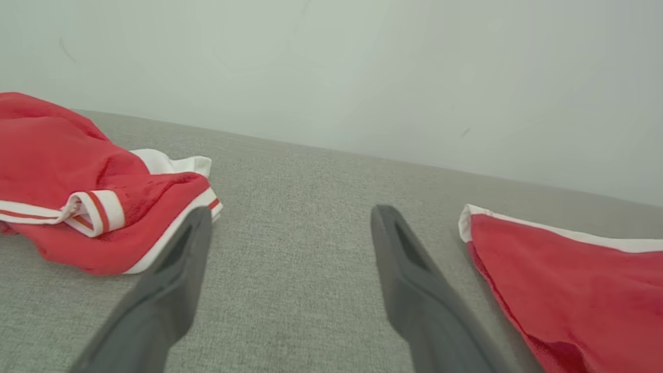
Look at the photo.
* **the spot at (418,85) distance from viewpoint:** 0.594 metres.
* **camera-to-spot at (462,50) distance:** 0.577 metres.
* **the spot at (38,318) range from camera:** 0.184 metres.
